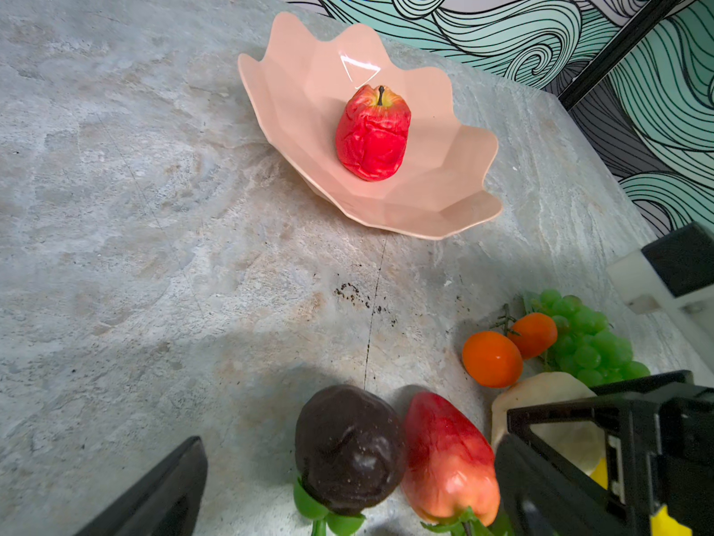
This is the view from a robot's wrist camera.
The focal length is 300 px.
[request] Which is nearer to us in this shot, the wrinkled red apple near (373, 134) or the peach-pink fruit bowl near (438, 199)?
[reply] the wrinkled red apple
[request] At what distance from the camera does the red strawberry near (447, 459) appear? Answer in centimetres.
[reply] approx. 16.6 cm
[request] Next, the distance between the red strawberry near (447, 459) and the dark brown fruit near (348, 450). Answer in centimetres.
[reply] approx. 6.3 cm
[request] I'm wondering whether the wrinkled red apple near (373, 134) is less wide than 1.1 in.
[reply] no
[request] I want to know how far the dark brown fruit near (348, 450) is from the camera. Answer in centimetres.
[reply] approx. 14.1 cm
